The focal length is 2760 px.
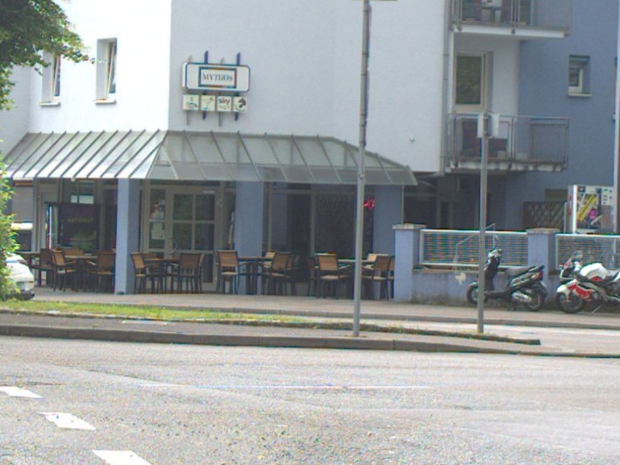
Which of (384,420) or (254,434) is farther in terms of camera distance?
(384,420)

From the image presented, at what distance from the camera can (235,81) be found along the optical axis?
5667cm

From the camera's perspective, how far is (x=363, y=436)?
18.9 meters

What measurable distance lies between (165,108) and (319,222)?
9427 mm

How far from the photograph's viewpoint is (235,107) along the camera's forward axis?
56.8m

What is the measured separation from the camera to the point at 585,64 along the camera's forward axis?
202 feet

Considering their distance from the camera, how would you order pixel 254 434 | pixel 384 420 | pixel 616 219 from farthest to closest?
pixel 616 219
pixel 384 420
pixel 254 434

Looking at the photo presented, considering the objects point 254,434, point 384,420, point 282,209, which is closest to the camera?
point 254,434

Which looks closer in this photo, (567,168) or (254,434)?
(254,434)

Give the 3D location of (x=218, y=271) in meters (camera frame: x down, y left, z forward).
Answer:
(0.82, 1.92, 57.49)

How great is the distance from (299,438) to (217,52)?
126 feet

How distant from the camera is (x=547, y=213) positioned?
61047mm

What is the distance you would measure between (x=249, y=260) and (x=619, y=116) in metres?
10.9

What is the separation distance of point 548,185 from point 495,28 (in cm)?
427

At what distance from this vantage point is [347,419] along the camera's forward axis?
2048cm

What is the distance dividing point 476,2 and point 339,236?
19.6 feet

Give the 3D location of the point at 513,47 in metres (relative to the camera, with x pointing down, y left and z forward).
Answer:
(-4.02, -4.42, 60.57)

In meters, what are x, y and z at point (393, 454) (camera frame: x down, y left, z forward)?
(1.39, -0.52, 17.43)

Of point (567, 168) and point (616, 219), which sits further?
point (567, 168)

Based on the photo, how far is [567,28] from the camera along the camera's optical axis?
195 ft

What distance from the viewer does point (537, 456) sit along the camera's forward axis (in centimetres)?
1782

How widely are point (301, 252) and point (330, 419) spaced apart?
35139 millimetres

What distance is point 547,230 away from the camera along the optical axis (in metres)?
61.0
